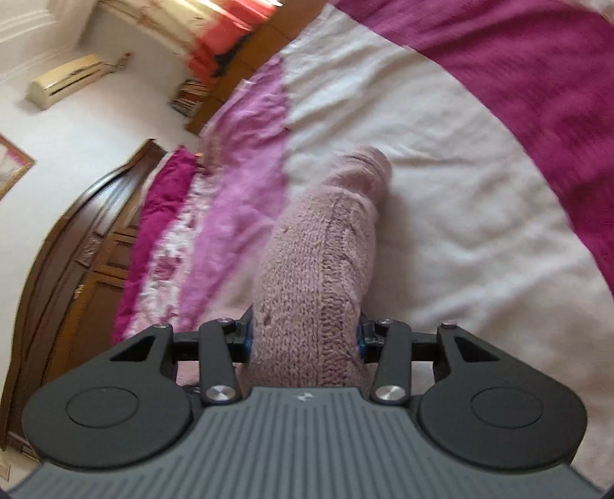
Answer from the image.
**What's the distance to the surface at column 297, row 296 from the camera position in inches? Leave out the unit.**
4.1

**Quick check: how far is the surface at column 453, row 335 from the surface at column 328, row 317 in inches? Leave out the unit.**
1.7

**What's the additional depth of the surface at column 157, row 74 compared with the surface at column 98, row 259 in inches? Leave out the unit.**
44.6

